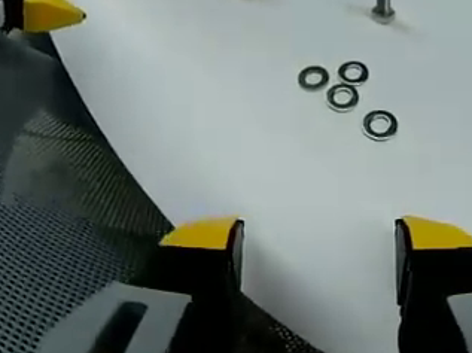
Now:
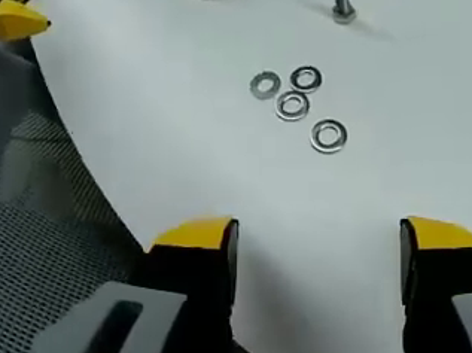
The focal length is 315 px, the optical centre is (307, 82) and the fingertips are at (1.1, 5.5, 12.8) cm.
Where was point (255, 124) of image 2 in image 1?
[301, 116]
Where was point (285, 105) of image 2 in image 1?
[335, 96]
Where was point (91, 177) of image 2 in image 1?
[117, 170]
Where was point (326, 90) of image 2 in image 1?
[373, 83]
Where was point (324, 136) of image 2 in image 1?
[375, 125]
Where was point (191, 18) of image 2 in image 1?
[227, 16]
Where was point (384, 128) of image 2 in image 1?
[431, 118]
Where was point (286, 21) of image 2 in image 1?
[327, 20]
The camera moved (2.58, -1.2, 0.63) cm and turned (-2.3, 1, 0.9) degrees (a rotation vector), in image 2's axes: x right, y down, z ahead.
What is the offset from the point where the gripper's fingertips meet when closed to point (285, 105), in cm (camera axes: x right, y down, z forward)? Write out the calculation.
Same point in image 1: (335, 96)
Lens distortion: small
With the camera's turn undone = (335, 96) rotated by (2.3, -1, -0.9) degrees = (330, 83)
Shift in x = 330 - 285 = 45 px
Pixels from centre = 330 - 307 = 23 px
Depth = (focal length * move right - pixels from centre * move ahead) / shift = (315 * 2.58 - 23 * 0.63) / 45 = (812.7 - 14.49) / 45 = 798.21 / 45 = 17.7 cm
Right of the camera = (x - centre x) * depth / focal length = (285 - 307) * 17.7 / 315 = -1.2 cm
Down from the camera = (y - centre y) * depth / focal length = (105 - 82) * 17.7 / 315 = 1.3 cm
Offset = (right, down, depth) - fingertips = (-1.2, 1.3, 17.7) - (1.1, 5.5, 12.8) = (-2.3, -4.2, 4.9) cm
Between the fingers? no
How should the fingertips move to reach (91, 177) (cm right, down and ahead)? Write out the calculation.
Same point in image 1: (117, 170)
Lens distortion: too large to triangulate
Estimated depth ~ 17.5 cm
Right of the camera ~ -15.1 cm
Down from the camera ~ 6.7 cm
Offset = (right, down, depth) - fingertips = (-15.1, 6.7, 17.5) - (1.1, 5.5, 12.8) = (-16.2, 1.2, 4.7) cm
Between the fingers? no
